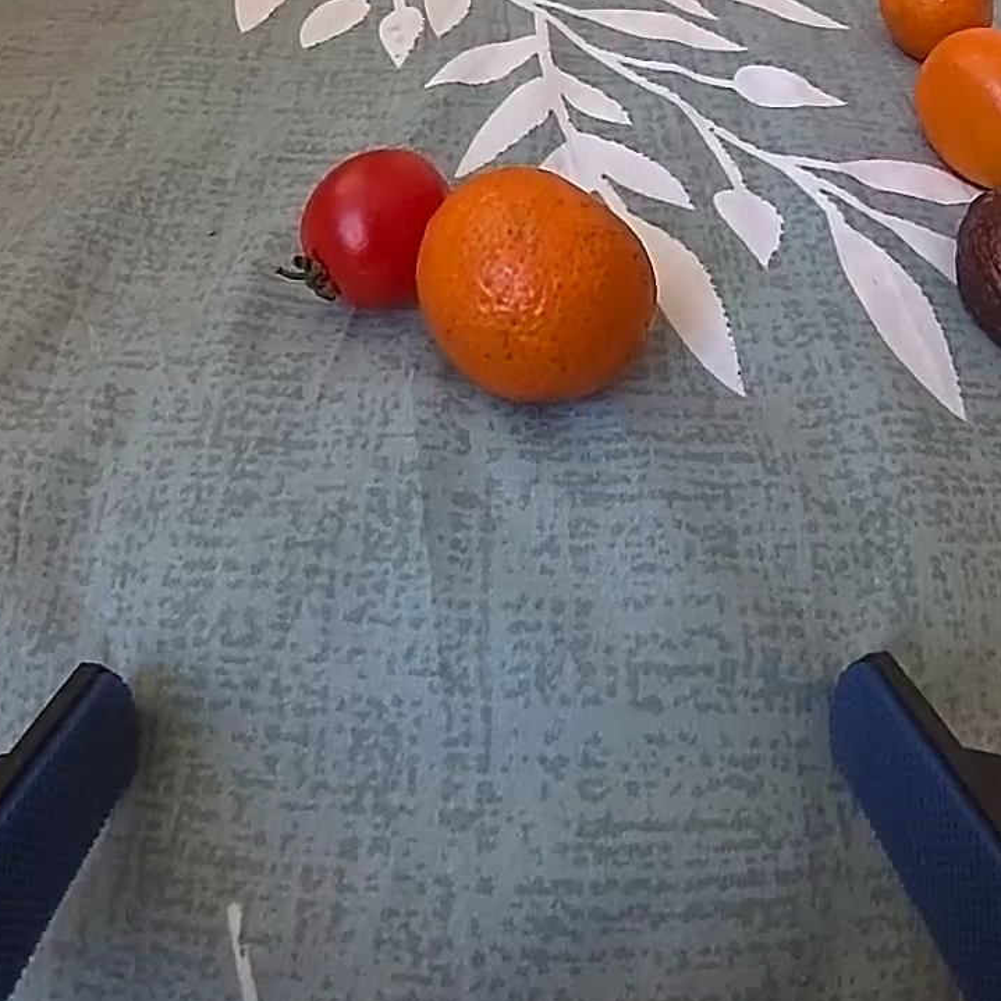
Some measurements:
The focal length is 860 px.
To push the tomato at 364,219 away from the orange at 533,287, which side of the tomato at 364,219 does my hand go on, right or left, from the camera's view?
Answer:
right
To drag the orange at 533,287 away from the tomato at 364,219, should I pull it rightward in the picture?
Answer:
yes
